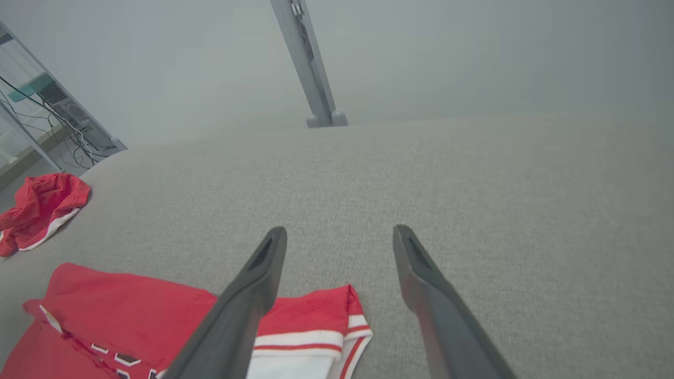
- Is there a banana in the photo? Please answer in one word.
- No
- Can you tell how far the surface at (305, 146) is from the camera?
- 38.7 cm.
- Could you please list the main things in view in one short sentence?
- There are two red and white pieces of fabric, a grey surface, two dark gripper fingers, a metal post and some cables.
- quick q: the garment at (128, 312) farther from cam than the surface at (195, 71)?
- No.
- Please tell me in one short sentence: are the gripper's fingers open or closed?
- The gripper's fingers are open.
